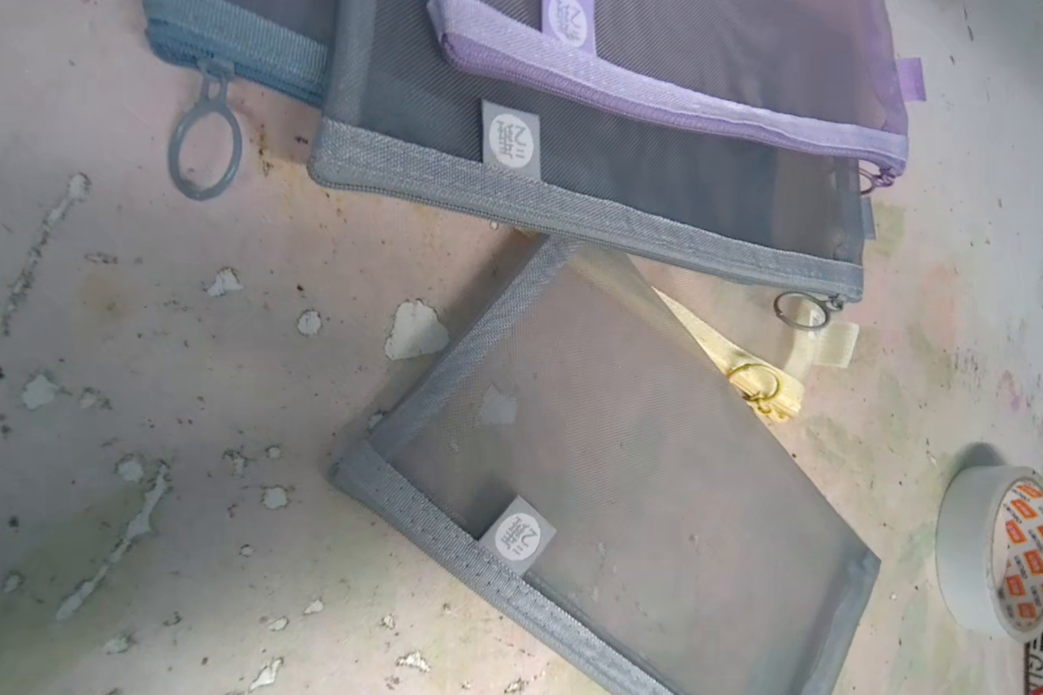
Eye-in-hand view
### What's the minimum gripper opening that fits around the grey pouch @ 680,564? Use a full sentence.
Edge to edge, the grey pouch @ 680,564 spans 5.0 inches.

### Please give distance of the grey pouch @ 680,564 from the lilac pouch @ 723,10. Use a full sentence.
From the grey pouch @ 680,564 to the lilac pouch @ 723,10 it is 8.4 inches.

